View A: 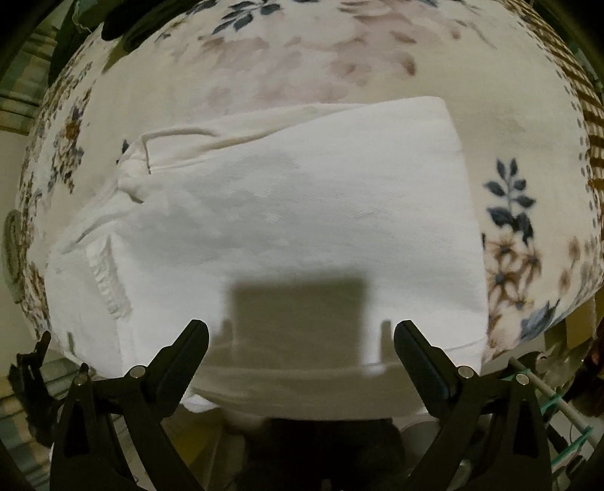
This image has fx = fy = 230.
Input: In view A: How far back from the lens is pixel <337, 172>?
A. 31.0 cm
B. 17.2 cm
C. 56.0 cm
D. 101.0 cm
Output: B.
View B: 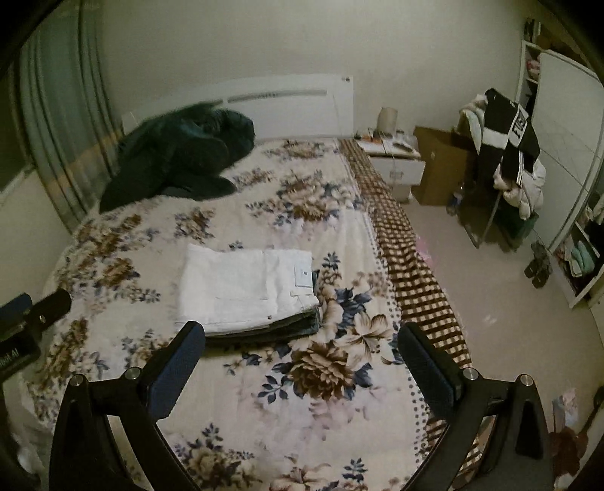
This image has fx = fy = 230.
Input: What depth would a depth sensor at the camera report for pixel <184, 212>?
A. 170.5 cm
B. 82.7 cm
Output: B.
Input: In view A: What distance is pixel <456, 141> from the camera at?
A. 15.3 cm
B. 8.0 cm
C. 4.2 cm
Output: A.
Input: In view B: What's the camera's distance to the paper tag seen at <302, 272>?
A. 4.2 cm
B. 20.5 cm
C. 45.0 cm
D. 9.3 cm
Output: C.
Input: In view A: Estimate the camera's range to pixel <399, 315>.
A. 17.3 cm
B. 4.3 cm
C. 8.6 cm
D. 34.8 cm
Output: A.
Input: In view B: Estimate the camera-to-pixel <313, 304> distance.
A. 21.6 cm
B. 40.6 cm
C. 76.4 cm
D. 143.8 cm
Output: B.
